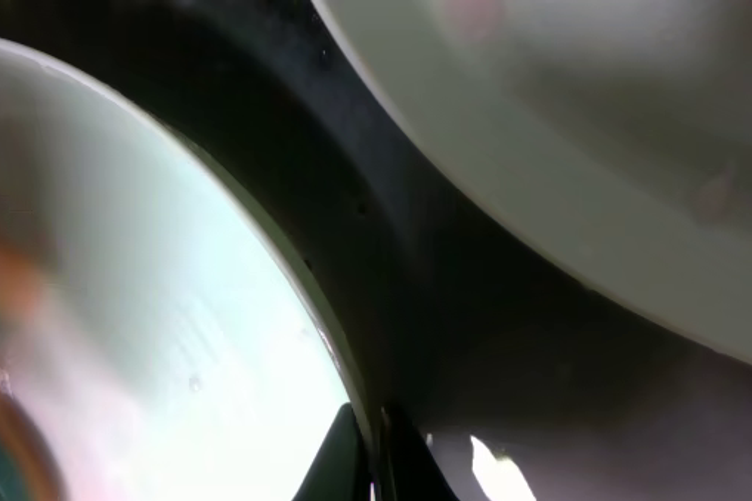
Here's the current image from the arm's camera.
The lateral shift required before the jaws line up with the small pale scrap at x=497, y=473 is 28 mm right.
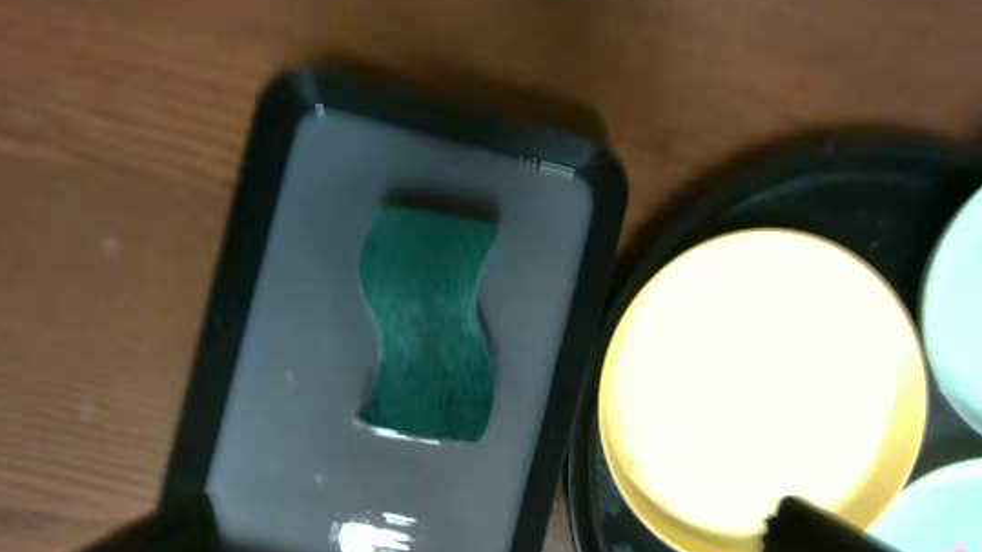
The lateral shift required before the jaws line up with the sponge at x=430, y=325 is 30 mm left.
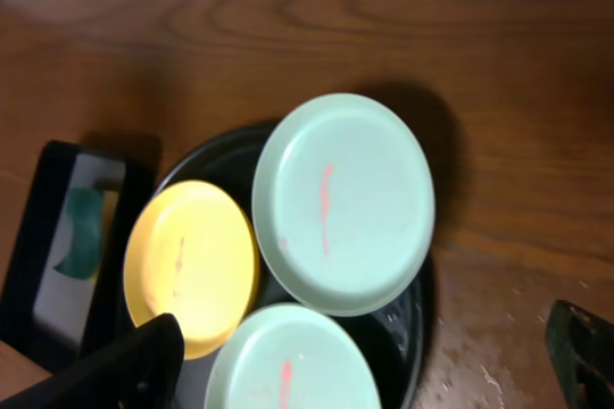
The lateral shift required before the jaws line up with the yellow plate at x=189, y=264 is 187 mm left.
